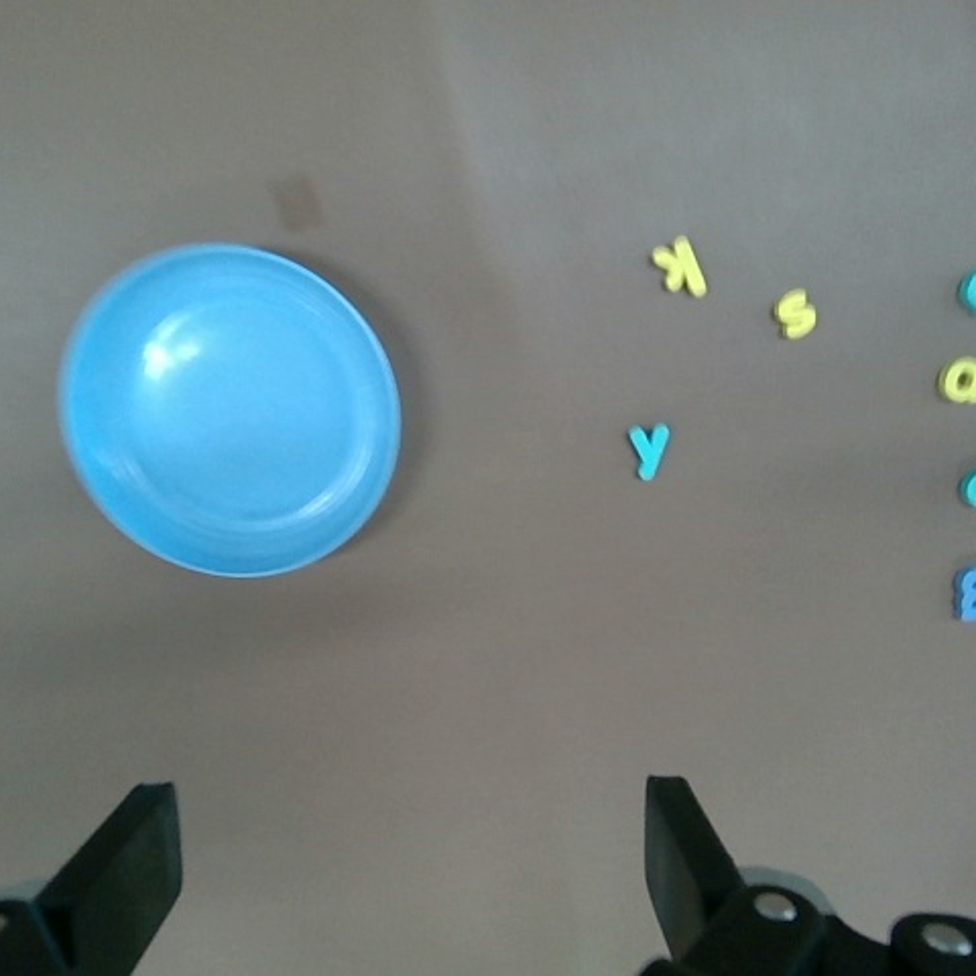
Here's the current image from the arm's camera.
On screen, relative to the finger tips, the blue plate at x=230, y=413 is higher.
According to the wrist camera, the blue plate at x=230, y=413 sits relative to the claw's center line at 8.5 cm up.
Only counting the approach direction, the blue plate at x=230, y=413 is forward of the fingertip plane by 32.8 cm.
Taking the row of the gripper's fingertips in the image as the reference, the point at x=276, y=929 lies below it.
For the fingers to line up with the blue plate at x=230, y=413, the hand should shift 13.5 cm left.
